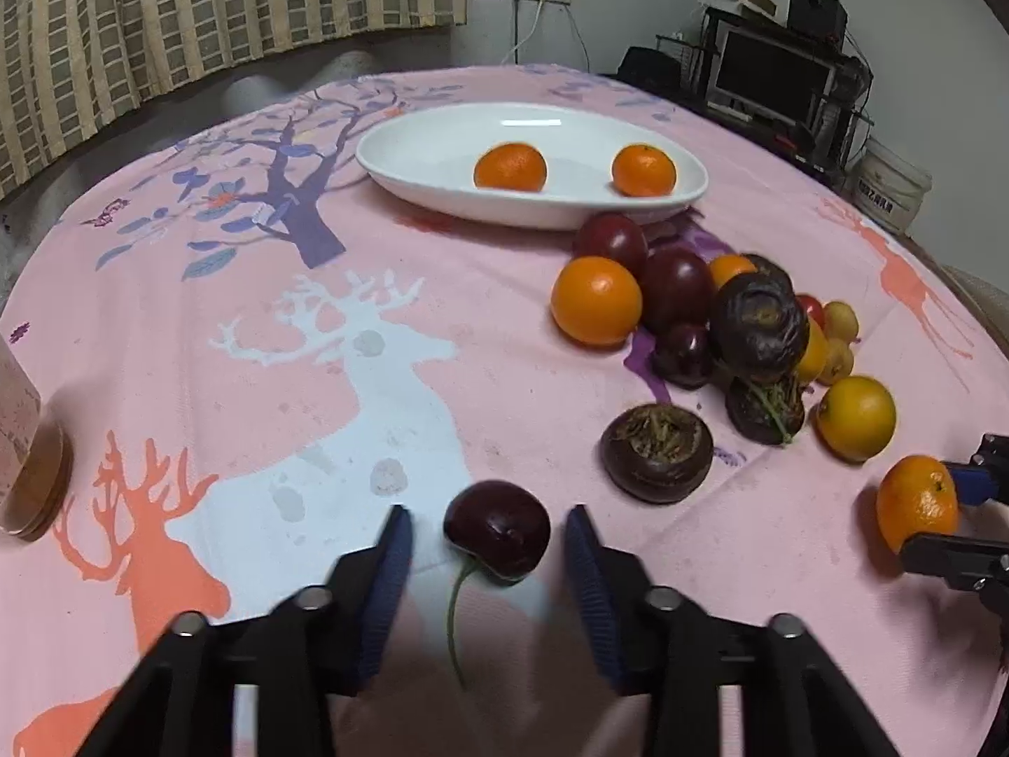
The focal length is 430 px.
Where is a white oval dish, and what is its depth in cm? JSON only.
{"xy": [424, 154], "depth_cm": 29.9}
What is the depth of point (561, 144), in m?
0.327
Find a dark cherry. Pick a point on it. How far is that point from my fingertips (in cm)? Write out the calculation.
Where the fingertips would meet: pixel (486, 524), depth ≈ 13.1 cm
Dark cherry: pixel (494, 520), depth ≈ 10.9 cm
Forward = object depth − fingertip depth = 10.9 − 13.1 = -2.2 cm
Right of the fingertips ≈ 0.2 cm
Down from the fingertips ≈ -0.7 cm
Straight-line distance = √(forward² + right² + down²) = √((-2.2)² + 0.2² + (-0.7)²) = 2.3 cm
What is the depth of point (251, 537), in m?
0.123
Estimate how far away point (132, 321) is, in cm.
18.8
